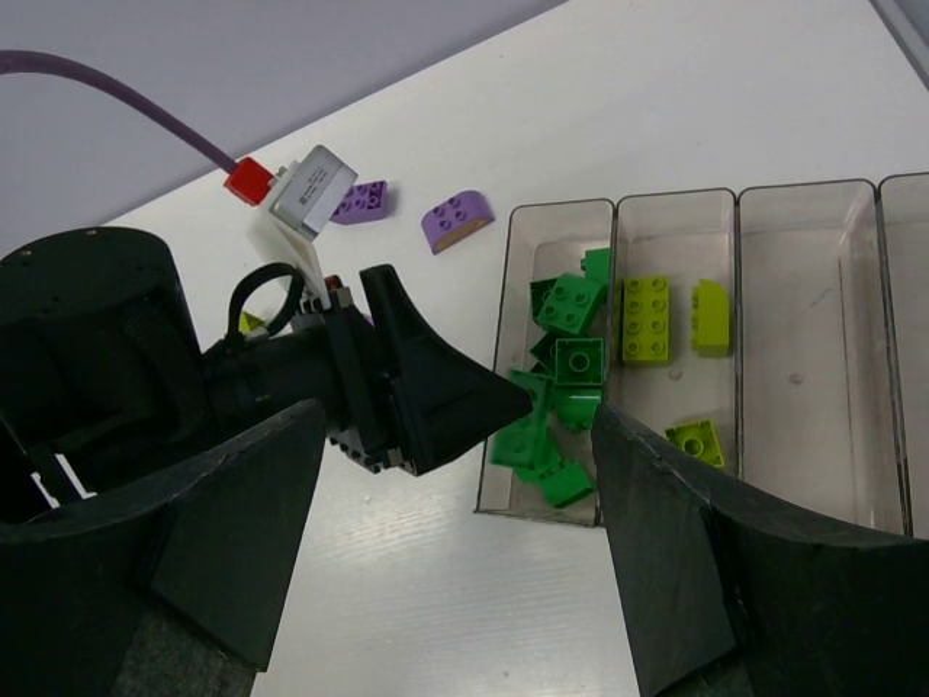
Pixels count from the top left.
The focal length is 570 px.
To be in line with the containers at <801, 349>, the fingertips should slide 22.6cm to the right.
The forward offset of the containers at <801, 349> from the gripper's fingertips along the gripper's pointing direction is 16.6cm.
